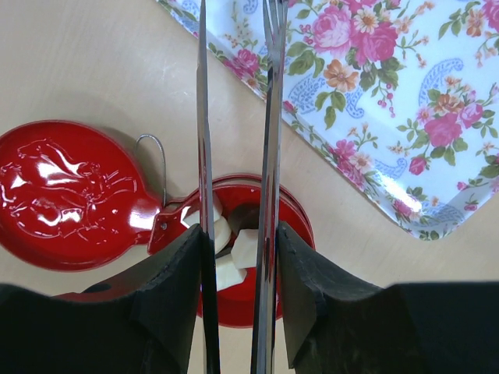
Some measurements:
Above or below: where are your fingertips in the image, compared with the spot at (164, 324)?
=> above
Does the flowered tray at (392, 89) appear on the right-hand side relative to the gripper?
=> yep
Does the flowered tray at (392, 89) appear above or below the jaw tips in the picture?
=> above
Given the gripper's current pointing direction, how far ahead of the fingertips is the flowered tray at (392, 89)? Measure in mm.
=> 115 millimetres
